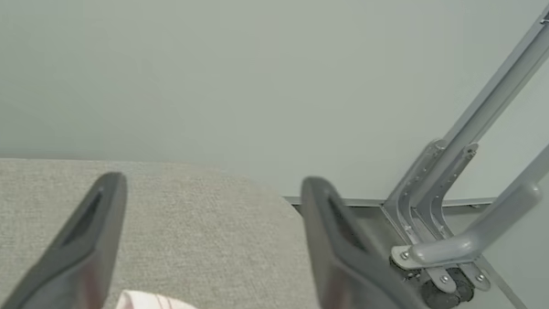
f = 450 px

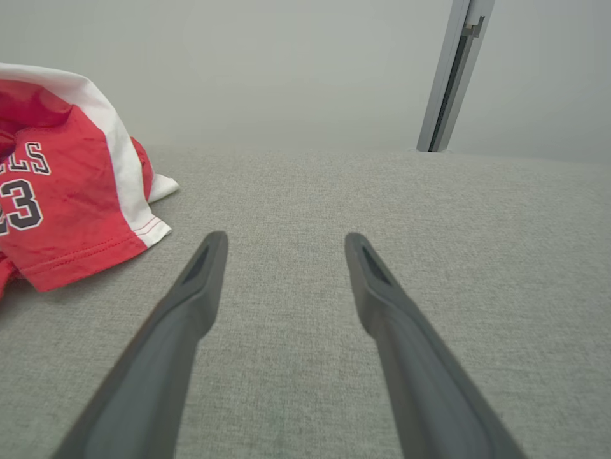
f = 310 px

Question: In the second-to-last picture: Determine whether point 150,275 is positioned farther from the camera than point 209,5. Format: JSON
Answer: {"estimate": false}

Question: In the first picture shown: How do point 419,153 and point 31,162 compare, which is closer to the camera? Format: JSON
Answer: {"estimate": "point 31,162"}

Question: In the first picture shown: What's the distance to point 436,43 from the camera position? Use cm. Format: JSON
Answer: {"estimate_cm": 76.7}

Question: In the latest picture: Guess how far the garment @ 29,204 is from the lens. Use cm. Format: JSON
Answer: {"estimate_cm": 18.2}

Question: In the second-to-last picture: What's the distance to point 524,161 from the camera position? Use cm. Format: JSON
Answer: {"estimate_cm": 98.2}

